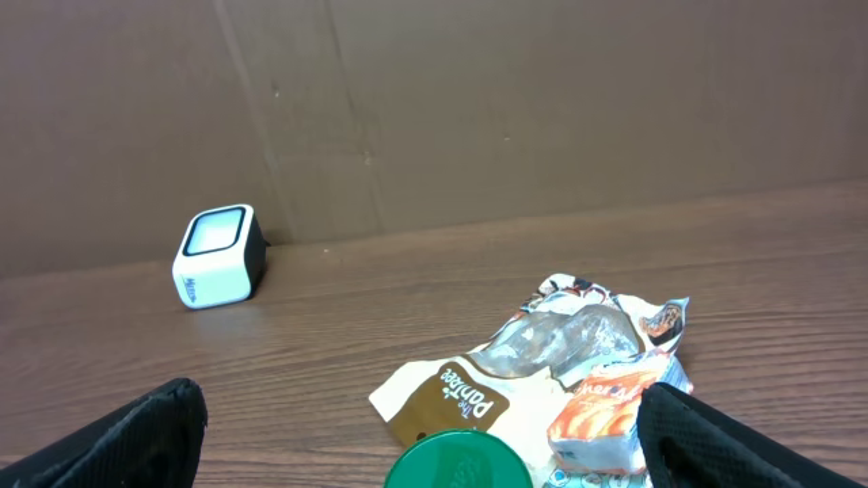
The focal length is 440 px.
How much is the width of the white barcode scanner at (219, 266)? (Unit: mm)
115 millimetres
Which has the larger distance to the camera, the packet at (495, 391) or the white barcode scanner at (219, 266)?
The white barcode scanner
